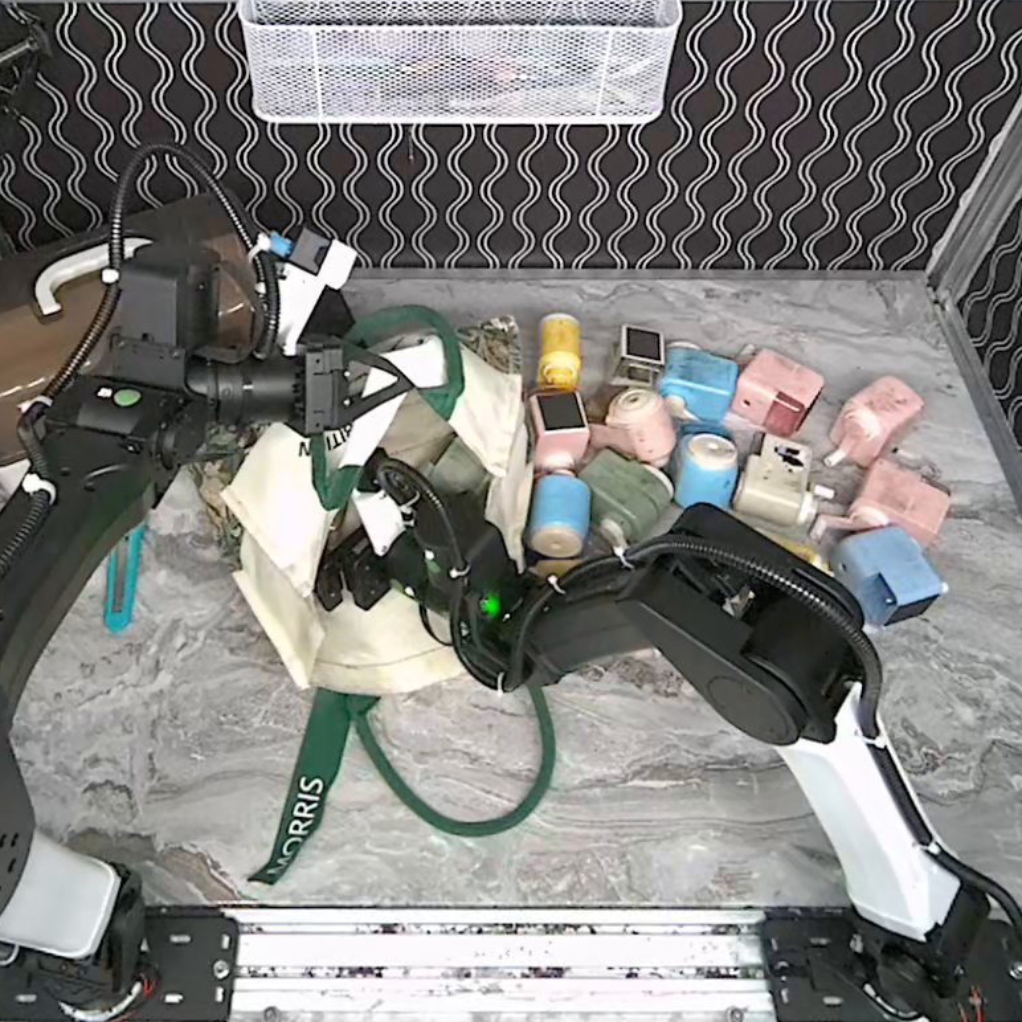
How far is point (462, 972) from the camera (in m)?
0.767
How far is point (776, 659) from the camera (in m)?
0.563
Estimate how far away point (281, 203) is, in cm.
119.2
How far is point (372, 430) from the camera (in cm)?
75.0
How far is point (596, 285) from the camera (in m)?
1.221
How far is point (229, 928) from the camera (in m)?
0.780
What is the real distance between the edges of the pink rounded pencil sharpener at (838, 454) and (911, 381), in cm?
10.4
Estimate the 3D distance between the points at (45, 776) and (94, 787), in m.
0.045
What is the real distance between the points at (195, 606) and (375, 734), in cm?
21.7
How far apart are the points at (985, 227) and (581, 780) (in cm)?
81.4
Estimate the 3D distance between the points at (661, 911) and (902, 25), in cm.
87.3
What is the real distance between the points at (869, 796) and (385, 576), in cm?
41.4
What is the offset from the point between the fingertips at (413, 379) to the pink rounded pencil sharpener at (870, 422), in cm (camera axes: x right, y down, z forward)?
46.2, 4.4, 24.5
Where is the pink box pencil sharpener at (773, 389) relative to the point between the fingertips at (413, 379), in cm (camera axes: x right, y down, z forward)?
38.1, 1.1, 29.5
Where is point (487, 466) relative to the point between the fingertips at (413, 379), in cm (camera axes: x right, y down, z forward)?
5.8, 6.9, 1.7
